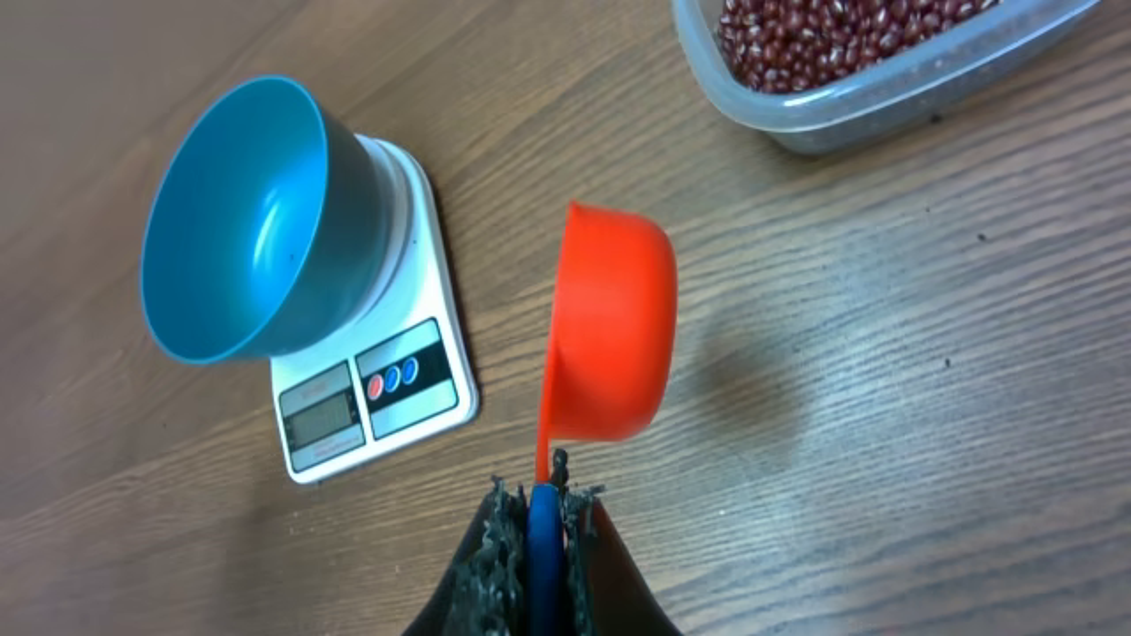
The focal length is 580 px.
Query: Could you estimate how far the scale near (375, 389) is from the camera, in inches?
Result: That's 13.7 inches.
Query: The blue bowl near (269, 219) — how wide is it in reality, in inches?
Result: The blue bowl near (269, 219): about 6.5 inches.
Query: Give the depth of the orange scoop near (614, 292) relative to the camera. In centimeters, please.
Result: 12.8 centimeters.
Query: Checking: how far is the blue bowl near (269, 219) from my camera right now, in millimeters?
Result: About 389 millimeters from the camera.
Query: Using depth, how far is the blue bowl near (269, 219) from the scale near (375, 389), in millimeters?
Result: Just about 145 millimeters.
